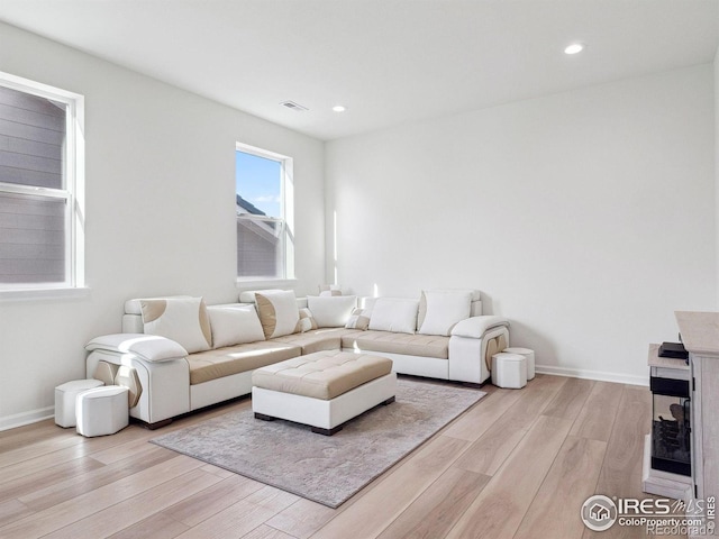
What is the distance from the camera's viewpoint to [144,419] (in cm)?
313

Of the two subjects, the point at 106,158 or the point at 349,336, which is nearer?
the point at 106,158

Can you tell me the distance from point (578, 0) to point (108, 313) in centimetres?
429

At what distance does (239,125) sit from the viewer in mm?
5000

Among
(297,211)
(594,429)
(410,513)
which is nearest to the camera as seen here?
(410,513)

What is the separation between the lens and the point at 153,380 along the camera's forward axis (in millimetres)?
3117

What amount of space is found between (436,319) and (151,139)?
133 inches

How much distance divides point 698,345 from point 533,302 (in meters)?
3.03

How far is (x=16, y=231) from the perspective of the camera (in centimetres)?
334

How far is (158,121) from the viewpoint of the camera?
416cm

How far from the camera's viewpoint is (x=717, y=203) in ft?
12.4

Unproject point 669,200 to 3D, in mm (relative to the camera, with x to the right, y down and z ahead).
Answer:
(2880, -643, 4078)

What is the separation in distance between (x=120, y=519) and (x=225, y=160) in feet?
12.1

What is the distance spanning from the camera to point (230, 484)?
2359 mm

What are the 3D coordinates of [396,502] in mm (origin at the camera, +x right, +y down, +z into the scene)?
(180, 1152, 2166)

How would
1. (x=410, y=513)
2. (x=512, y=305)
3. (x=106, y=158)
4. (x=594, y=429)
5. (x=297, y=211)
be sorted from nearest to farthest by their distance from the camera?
(x=410, y=513) < (x=594, y=429) < (x=106, y=158) < (x=512, y=305) < (x=297, y=211)

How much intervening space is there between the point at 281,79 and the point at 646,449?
405 centimetres

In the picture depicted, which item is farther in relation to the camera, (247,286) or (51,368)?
(247,286)

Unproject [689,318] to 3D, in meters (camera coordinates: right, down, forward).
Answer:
(1.77, 0.26, 2.35)

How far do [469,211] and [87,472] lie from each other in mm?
4283

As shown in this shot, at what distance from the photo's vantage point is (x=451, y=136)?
5242mm

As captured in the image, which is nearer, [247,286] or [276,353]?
[276,353]

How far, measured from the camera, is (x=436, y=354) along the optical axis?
4.32 m
